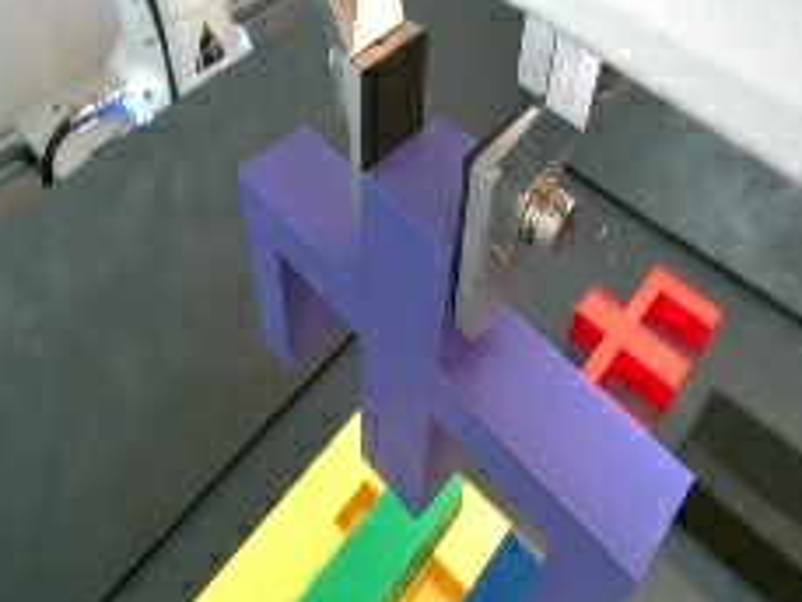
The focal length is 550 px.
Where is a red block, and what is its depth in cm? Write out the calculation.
Location: (621, 344)
Endpoints: (582, 298), (690, 362)
Size in the image = sqrt((690 - 582)^2 + (362 - 298)^2) = 126 px
Actual size ≈ 11.4 cm
Depth = focal length * actual size / size in the image = 550 * 11.4 / 126 = 49.8 cm
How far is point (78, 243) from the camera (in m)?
0.396
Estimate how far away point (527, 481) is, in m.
0.150
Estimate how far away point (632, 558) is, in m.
0.136
